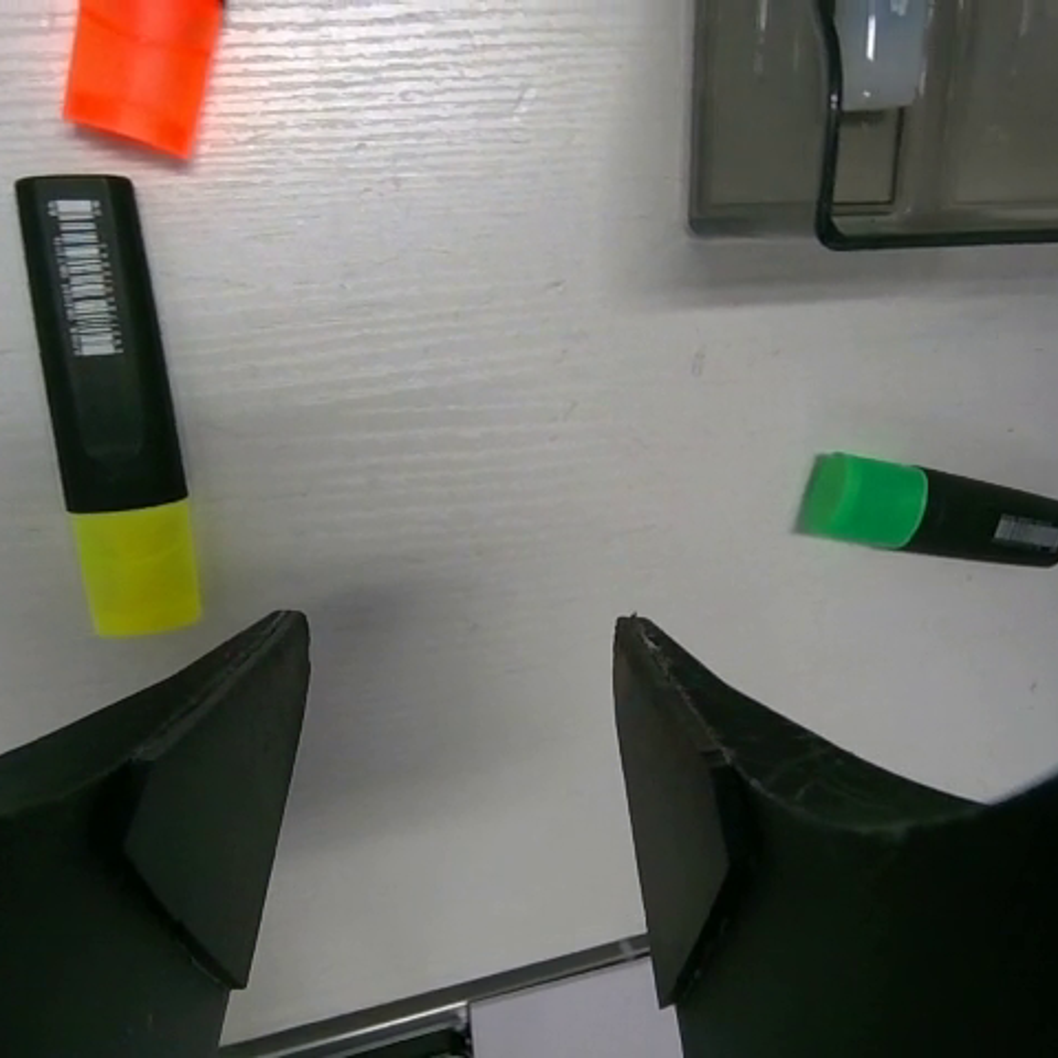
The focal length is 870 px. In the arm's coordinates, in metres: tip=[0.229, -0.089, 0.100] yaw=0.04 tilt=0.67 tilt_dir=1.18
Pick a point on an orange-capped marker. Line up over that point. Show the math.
Orange-capped marker: pixel (139, 67)
Going straight down, the gripper lands at: (365, 507)
Gap right in the image ≈ -0.045 m
Gap up in the image ≈ 0.101 m
Image right, in the arm's axes = (cos(yaw), sin(yaw)) = (cos(0.04), sin(0.04)) = (0.999, 0.040)
Image up, in the arm's axes = (-sin(yaw), cos(yaw)) = (-0.040, 0.999)
Move = gap right · image right + gap up · image up = -0.045 · (0.999, 0.040) + 0.101 · (-0.040, 0.999) = (-0.049, 0.099) m
Goal = tip + move = (0.229, -0.089) + (-0.049, 0.099) = (0.180, 0.010) m
Distance to move = √((-0.049)² + 0.099²) = 0.110 m
Lined up before moving (within 0.02 m)? 0.110 ≥ 0.02, so no
